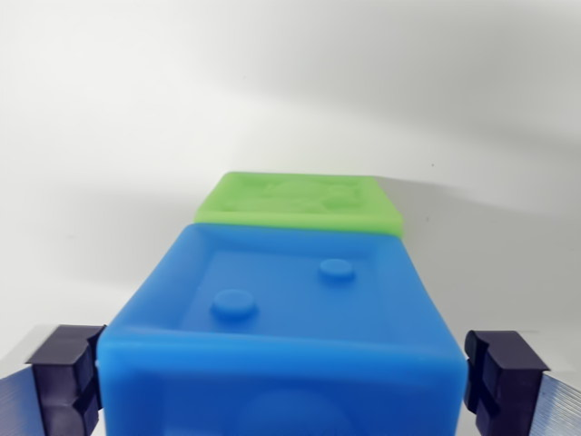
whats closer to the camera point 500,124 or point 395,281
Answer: Point 395,281
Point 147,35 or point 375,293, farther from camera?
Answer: Point 147,35
